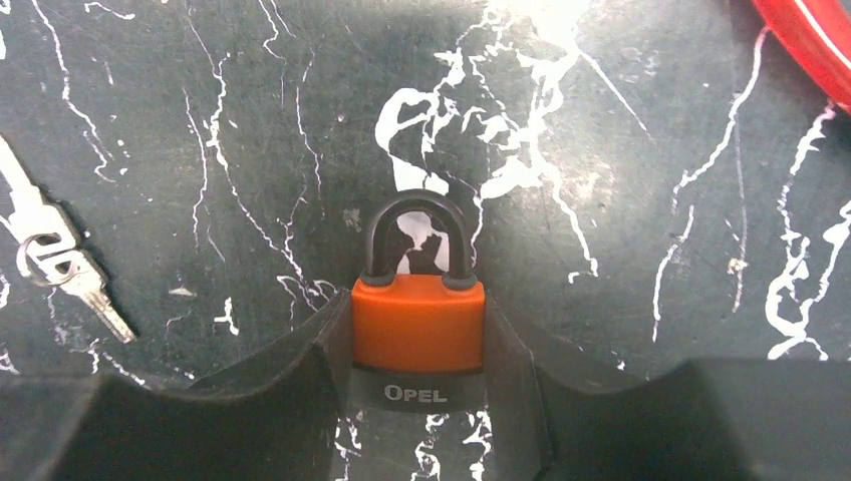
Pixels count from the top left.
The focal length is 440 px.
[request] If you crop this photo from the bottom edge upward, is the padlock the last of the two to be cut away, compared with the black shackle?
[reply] No
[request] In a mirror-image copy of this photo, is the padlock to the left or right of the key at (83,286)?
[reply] Left
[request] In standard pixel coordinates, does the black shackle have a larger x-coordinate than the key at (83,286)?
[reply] Yes
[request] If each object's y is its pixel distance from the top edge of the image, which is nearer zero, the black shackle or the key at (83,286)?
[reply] The black shackle
